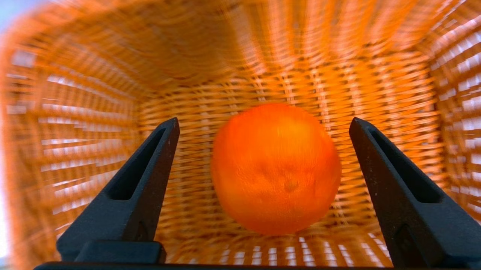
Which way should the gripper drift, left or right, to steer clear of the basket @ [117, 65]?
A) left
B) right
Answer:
B
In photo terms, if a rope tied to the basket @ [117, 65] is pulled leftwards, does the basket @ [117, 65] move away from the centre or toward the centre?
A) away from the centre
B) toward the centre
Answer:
A
